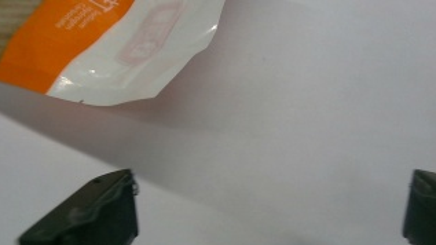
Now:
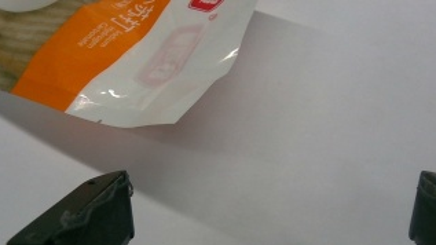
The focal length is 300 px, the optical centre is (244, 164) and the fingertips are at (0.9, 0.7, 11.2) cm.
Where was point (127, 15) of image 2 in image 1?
out of view
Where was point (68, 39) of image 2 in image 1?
[45, 21]
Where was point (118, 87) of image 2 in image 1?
[99, 67]
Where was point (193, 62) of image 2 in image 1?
[173, 39]
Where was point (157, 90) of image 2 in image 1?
[138, 68]
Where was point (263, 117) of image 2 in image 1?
[248, 94]
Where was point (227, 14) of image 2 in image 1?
out of view
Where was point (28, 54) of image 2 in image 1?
[4, 38]
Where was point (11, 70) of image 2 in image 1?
out of view
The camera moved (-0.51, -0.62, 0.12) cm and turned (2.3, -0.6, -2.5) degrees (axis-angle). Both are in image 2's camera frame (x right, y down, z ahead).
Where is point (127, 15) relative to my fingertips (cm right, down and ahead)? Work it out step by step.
Same point in image 1: out of view, so can't triangulate
Depth: about 16.9 cm
Right of the camera = (x - centre x) * depth / focal length = (127 - 244) * 16.9 / 300 = -6.6 cm
Down from the camera = (y - centre y) * depth / focal length = (15 - 164) * 16.9 / 300 = -8.4 cm
From the fingertips = (right, down, depth) - fingertips = (-6.6, -8.4, 16.9) - (0.9, 0.7, 11.2) = (-7.5, -9.1, 5.7) cm
Between the fingers? no
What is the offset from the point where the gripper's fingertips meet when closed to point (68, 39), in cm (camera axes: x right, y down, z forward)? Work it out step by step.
Same point in image 1: (45, 21)
Lens distortion: small
With the camera's turn undone = (45, 21) rotated by (-2.3, 0.6, 2.5) degrees = (59, 28)
Disparity in y = 28 - 39 = -11 px
Pixels from centre = 28 - 164 = -136 px
Depth = (focal length * move down - pixels from centre * move ahead) / disparity = (300 * (-0.62) - (-136) * 0.12) / (-11) = (-186 - (-16.32)) / (-11) = -169.68 / (-11) = 15.4 cm
Right of the camera: about -9.1 cm
Down from the camera: about -6.6 cm
From the fingertips = (right, down, depth) - fingertips = (-9.1, -6.6, 15.4) - (0.9, 0.7, 11.2) = (-10.0, -7.3, 4.2) cm
Between the fingers? no
